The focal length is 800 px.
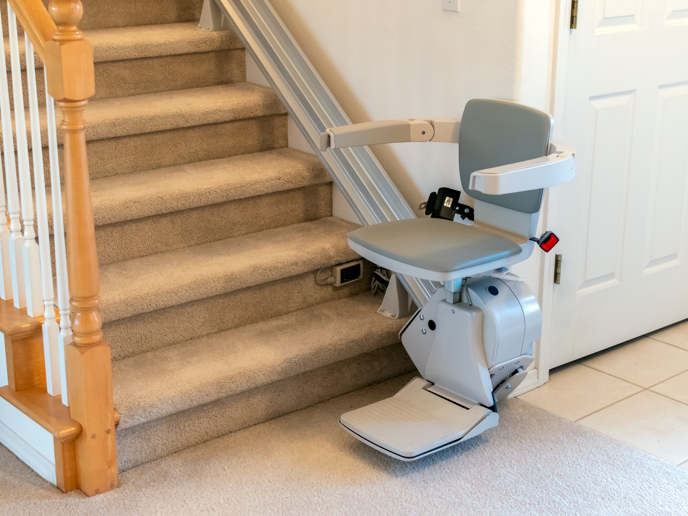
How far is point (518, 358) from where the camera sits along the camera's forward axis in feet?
7.13

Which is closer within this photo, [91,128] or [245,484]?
[245,484]

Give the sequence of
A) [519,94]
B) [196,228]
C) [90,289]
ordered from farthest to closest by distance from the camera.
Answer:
[196,228] > [519,94] > [90,289]

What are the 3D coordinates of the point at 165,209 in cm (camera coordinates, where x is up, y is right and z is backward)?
(15, -56, -248)

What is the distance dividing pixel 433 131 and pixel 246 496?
1.13 meters

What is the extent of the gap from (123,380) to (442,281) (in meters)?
0.91

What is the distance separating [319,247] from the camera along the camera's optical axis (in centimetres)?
260

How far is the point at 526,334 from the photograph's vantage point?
7.06ft

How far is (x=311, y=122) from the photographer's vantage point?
2.81 m

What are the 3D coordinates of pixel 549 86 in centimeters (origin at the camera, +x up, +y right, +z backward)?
(49, 59, -230)

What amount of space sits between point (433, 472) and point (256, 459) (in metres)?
0.47

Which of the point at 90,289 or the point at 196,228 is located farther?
the point at 196,228

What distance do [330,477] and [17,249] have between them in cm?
98

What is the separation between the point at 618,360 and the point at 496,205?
2.95 ft

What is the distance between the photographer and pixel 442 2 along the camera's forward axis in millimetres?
2337

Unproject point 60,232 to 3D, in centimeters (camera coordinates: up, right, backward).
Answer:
(6, -66, -186)

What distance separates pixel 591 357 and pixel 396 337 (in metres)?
0.73

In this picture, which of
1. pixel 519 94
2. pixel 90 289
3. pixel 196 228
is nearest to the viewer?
pixel 90 289

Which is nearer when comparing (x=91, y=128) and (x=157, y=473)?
(x=157, y=473)

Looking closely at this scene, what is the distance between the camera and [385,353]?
101 inches

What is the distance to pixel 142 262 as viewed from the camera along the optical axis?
2.47m

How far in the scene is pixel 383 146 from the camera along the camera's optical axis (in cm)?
268

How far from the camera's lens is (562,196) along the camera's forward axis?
2455mm
